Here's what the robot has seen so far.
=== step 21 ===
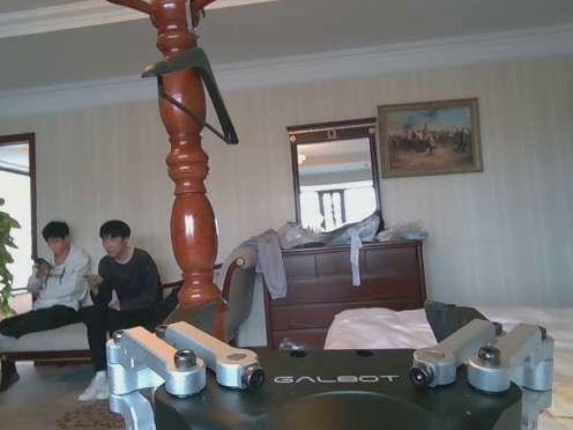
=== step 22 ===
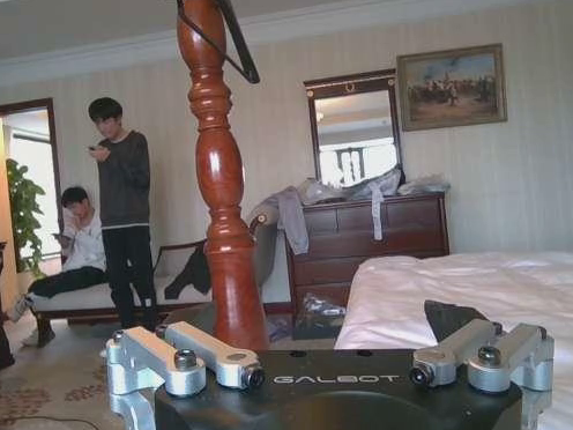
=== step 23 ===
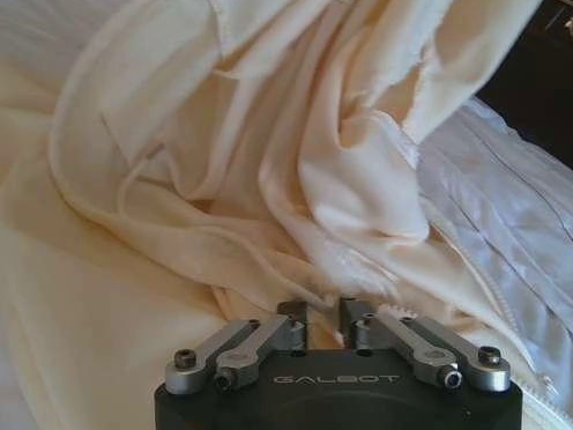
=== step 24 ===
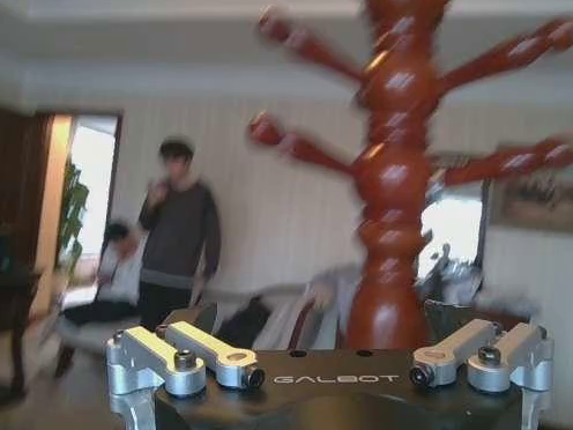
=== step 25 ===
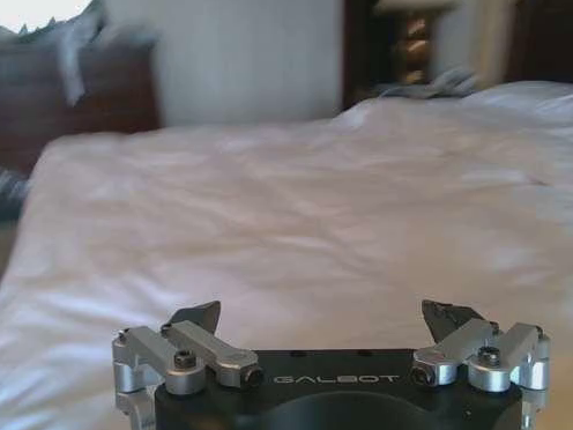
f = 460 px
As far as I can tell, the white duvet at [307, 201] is 93 centimetres from the camera.
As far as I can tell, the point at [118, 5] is 305 centimetres from the camera.
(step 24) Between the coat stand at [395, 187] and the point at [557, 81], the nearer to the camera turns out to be the coat stand at [395, 187].
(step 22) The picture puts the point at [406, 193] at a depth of 328 centimetres.
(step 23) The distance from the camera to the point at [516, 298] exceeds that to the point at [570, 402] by 11 centimetres.
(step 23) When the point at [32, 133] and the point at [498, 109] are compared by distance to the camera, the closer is the point at [32, 133].
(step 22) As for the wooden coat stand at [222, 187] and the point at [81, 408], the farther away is the point at [81, 408].
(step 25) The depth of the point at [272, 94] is 369 centimetres.
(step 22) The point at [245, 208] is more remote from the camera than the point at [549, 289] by 285 centimetres.
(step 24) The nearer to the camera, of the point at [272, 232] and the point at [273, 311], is the point at [273, 311].
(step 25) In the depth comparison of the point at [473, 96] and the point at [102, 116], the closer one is the point at [473, 96].
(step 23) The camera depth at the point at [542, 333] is 44 centimetres.
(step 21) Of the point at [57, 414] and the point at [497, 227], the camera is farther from the point at [497, 227].
